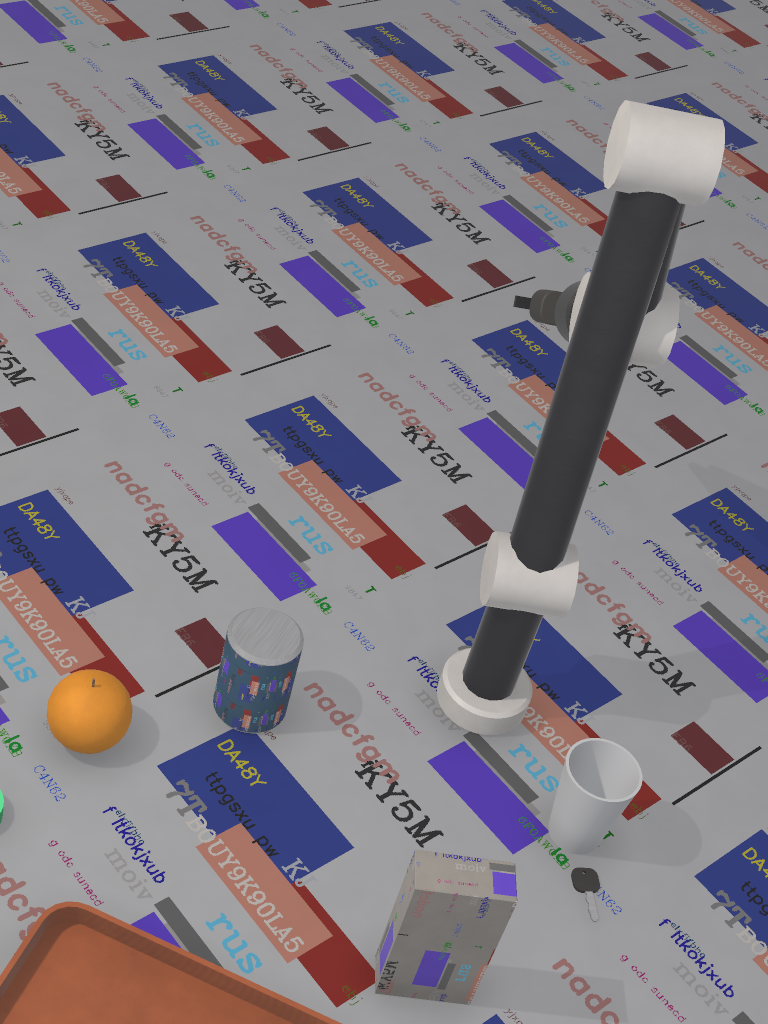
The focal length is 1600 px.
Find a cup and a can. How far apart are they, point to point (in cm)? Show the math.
Cup: pixel (602, 778), depth ≈ 155.6 cm
Can: pixel (257, 669), depth ≈ 151.0 cm
Gap in the image plane ≈ 34.9 cm
Depth gap = 155.6 - 151.0 = 4.6 cm
Total distance = √(gap in the image plane² + depth gap²) = √(34.9² + 4.6²) = 35.2 cm
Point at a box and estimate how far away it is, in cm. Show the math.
Pixel: (445, 927)
Edges: (393, 909), (495, 947)
Apparent size = √((495 - 393)² + (947 - 909)²) = 109 px
True size ≈ 9.1 cm
Depth = focal length · true size / apparent size = 1600 · 9.1 / 109 = 133.6 cm
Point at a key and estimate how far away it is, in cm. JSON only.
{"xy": [587, 887], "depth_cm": 152.3}
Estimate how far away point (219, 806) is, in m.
1.508
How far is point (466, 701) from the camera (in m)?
1.621
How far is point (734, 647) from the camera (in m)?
1.811
